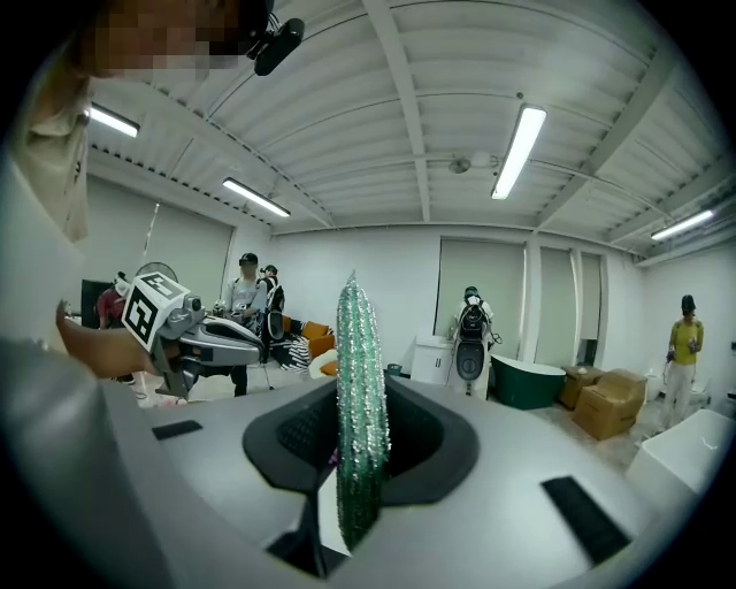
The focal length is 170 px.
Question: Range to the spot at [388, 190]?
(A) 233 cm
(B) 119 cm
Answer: A

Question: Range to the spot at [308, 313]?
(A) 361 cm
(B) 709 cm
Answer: A

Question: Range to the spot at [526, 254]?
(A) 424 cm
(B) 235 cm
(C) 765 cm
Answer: B

